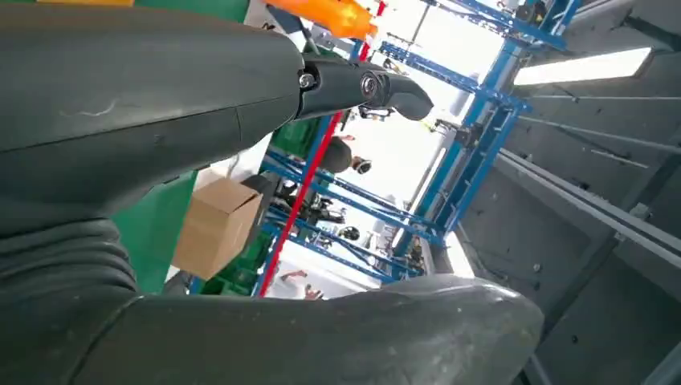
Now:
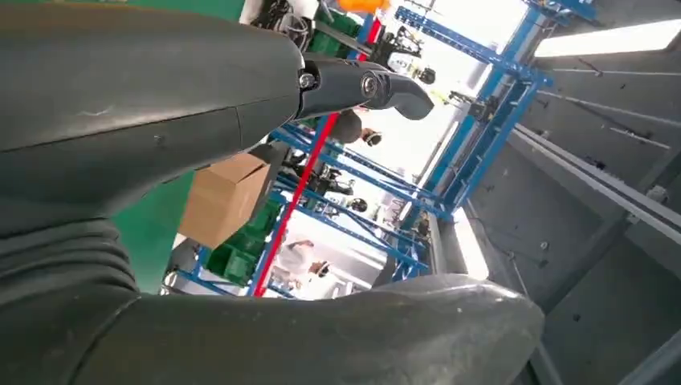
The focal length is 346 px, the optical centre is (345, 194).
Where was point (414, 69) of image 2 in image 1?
hidden
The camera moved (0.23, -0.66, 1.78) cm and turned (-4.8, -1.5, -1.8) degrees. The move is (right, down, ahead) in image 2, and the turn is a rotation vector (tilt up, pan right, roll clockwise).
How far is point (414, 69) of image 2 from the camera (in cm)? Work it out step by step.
Same point in image 1: hidden, so can't triangulate
Estimated depth ≈ 428.2 cm
